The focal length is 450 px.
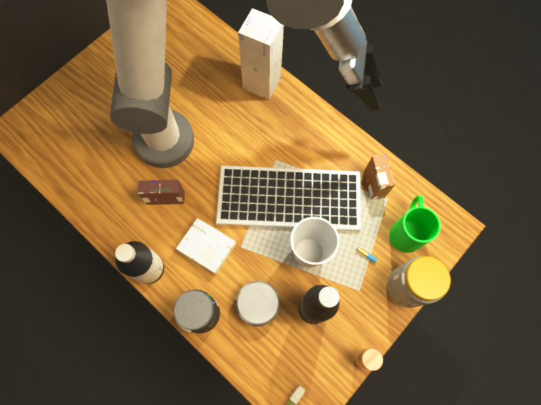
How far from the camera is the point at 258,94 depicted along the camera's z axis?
1.025 metres

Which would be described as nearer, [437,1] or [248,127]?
[248,127]

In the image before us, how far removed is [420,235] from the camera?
0.930m

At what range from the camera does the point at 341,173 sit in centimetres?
95.9

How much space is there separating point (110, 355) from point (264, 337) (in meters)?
0.844

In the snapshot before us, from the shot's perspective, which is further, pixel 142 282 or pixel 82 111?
pixel 82 111

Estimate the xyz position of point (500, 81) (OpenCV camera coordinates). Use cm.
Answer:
(93.6, -49.5, 182.2)

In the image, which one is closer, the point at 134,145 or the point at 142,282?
the point at 142,282

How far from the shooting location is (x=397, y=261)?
91.7 centimetres

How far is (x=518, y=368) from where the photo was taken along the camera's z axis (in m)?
1.485

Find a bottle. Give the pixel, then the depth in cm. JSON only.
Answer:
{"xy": [139, 262], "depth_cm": 77.7}

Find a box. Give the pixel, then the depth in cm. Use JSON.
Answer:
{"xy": [206, 246], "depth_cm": 89.7}

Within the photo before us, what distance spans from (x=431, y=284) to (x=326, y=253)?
0.662ft

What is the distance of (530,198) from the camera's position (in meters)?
1.669

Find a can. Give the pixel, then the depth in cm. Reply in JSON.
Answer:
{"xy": [257, 303], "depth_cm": 85.5}

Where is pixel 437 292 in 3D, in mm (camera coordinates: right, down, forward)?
(290, 156, 773)

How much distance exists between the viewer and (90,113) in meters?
1.015

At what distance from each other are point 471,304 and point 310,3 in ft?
4.337

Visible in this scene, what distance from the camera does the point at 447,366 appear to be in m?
1.486

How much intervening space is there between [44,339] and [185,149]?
98.0cm
